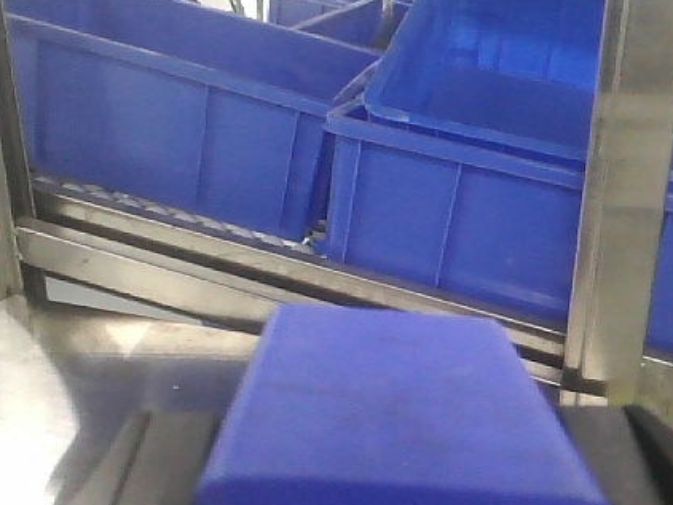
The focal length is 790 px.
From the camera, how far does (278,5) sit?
153.3 centimetres

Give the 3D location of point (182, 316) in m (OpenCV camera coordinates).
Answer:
(-0.154, 0.064, 0.806)

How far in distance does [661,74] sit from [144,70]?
51.8 centimetres

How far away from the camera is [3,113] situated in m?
0.786

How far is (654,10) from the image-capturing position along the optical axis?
55.3 cm

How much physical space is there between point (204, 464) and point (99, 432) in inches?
21.67

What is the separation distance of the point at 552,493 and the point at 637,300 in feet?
1.966

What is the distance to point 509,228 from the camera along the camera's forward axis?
2.370 ft

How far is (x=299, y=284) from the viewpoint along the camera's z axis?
0.787m

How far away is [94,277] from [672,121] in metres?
0.566

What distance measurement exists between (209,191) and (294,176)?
99 millimetres

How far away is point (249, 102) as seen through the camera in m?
0.822

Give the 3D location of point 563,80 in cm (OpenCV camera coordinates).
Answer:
(27.8, -21.1, 94.8)

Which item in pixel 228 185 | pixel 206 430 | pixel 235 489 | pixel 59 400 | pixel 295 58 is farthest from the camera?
pixel 295 58

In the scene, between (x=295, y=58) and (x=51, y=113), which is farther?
(x=295, y=58)

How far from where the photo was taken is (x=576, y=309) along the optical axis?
2.147 ft

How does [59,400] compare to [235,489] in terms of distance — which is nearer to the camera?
[235,489]

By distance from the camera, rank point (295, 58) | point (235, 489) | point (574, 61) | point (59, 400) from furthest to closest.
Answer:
point (295, 58), point (574, 61), point (59, 400), point (235, 489)

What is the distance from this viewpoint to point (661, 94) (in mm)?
570

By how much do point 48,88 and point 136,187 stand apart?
138 millimetres

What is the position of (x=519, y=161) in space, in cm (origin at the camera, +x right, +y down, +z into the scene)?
(16.3, -8.1, 69.2)

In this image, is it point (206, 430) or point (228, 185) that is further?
point (228, 185)

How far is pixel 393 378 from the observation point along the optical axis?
0.096 m
